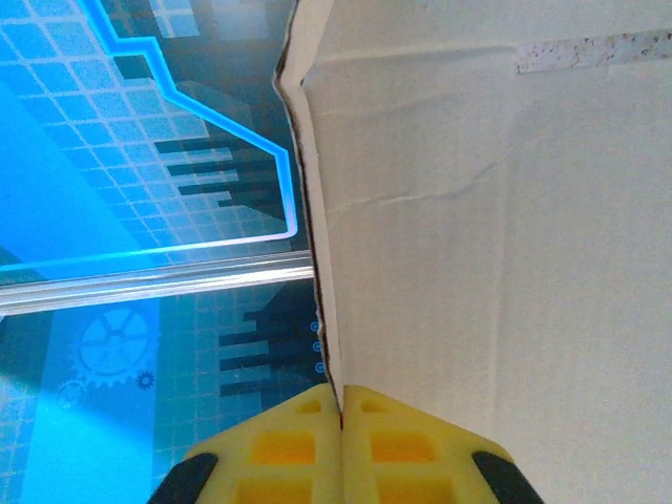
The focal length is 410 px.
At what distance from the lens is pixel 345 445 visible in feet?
0.215

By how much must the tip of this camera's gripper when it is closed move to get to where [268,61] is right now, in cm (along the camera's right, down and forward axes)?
(-7.1, -23.0, 31.7)

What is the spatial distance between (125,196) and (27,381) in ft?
1.296

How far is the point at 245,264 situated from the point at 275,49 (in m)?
0.433

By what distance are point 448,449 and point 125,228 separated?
2.186 feet

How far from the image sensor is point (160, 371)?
0.702 m

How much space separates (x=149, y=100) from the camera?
1.417 feet

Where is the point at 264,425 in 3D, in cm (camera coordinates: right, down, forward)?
(-1.3, 3.0, 7.2)

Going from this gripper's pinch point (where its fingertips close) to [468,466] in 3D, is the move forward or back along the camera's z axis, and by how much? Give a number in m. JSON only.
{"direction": "back", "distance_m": 0.034}

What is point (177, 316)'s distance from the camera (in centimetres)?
74.5

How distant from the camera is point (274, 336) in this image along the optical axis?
73.1 centimetres

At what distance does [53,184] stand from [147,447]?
0.422 meters

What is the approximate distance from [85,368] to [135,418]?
132mm

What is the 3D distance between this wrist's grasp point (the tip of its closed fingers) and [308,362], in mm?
638

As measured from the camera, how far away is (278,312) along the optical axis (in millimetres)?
750

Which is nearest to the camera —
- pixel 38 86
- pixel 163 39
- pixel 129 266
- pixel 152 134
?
pixel 163 39

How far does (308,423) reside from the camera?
73mm

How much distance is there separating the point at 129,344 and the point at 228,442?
0.752 m

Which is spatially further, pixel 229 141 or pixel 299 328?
pixel 299 328

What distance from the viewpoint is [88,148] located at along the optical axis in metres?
0.480

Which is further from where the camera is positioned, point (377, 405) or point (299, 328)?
point (299, 328)

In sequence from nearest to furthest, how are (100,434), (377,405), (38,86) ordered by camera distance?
1. (377,405)
2. (38,86)
3. (100,434)

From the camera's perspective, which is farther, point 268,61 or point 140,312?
point 140,312

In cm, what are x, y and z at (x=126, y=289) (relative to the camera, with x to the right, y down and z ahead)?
(-38.1, 6.0, 73.7)

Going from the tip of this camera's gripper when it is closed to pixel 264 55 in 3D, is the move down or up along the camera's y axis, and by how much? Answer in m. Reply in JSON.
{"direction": "up", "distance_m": 0.233}

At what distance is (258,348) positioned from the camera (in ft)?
2.365

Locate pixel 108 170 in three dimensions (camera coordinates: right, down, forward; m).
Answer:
(-0.290, -0.109, 0.518)
